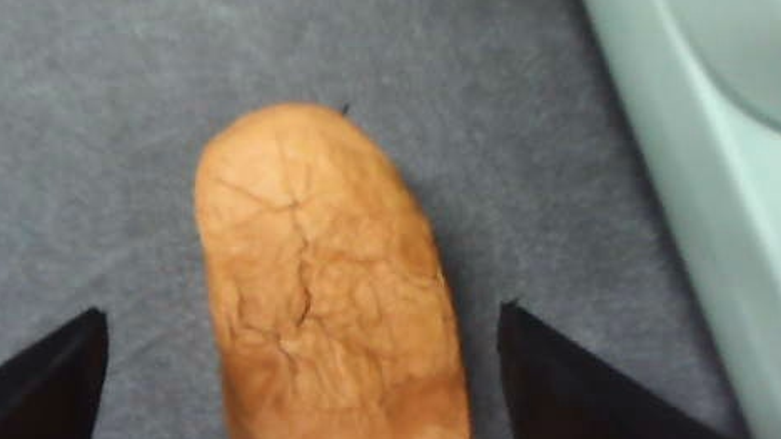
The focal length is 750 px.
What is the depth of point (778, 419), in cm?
15.0
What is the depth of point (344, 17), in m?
0.221
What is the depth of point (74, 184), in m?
0.197
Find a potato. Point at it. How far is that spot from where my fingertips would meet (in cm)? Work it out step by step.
Where the fingertips would meet: at (308, 331), depth ≈ 12.3 cm
Potato: at (326, 319), depth ≈ 14.4 cm
Forward = object depth - fingertip depth = 14.4 - 12.3 = 2.1 cm
Right of the fingertips ≈ 0.4 cm
Down from the fingertips ≈ 0.3 cm
Straight-line distance = sqrt(forward^2 + right^2 + down^2) = sqrt(2.1^2 + 0.4^2 + 0.3^2) = 2.2 cm
